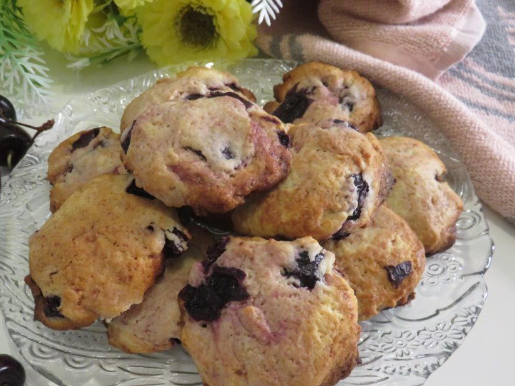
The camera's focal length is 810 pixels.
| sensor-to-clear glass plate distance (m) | 0.314 |
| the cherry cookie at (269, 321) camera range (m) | 0.289 |
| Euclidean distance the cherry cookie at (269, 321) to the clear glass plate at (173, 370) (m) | 0.048 |
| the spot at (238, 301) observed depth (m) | 0.295 |
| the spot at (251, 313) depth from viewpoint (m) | 0.289 |
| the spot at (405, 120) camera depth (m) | 0.409 |
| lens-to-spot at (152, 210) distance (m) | 0.315 |
